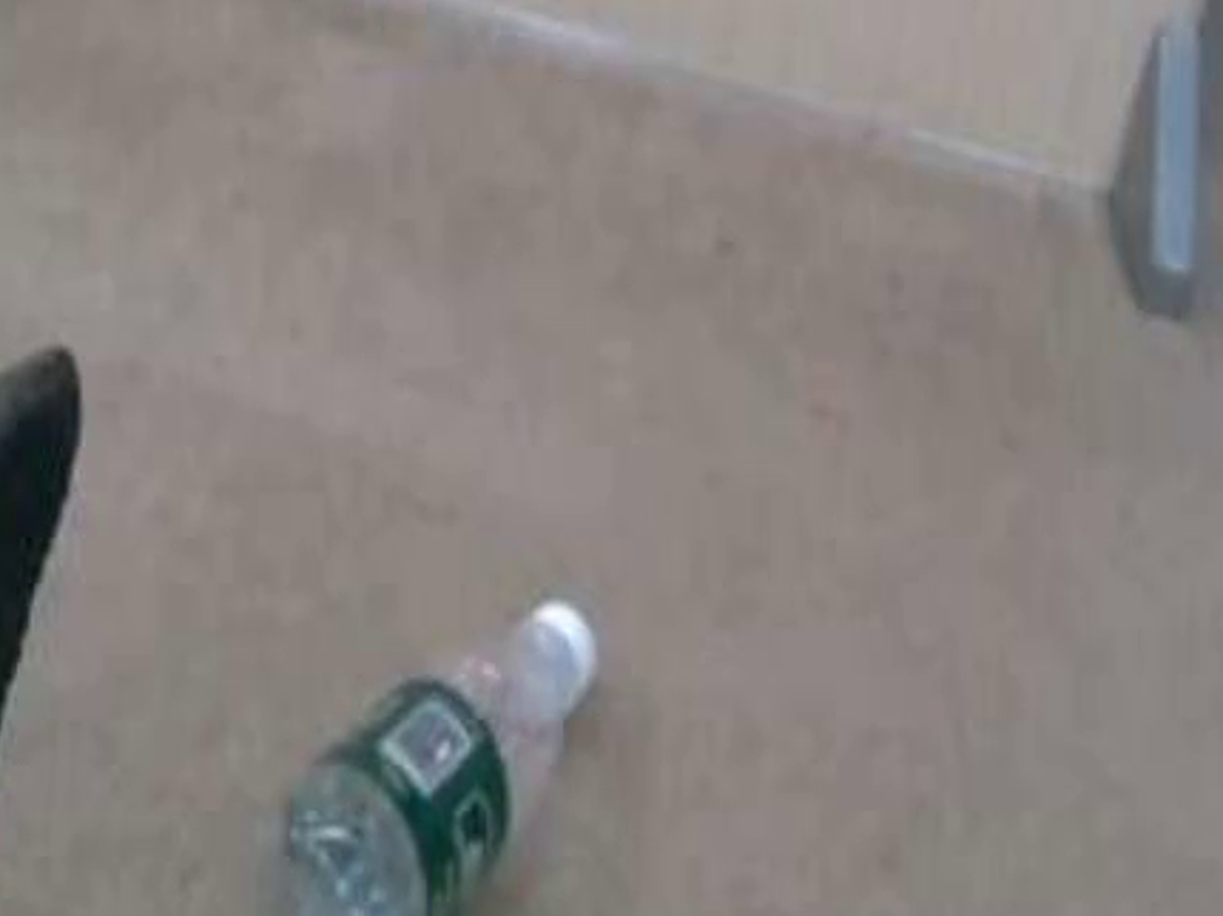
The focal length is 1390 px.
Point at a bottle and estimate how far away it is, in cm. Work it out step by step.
Pixel: (422, 803)
Endpoints: (347, 735), (501, 856)
Apparent size = √((501 − 347)² + (856 − 735)²) = 196 px
Actual size ≈ 6.1 cm
Distance = focal length × actual size / apparent size = 1390 × 6.1 / 196 = 43.3 cm
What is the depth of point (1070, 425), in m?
0.789
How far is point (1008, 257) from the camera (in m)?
0.939
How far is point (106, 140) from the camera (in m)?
0.847
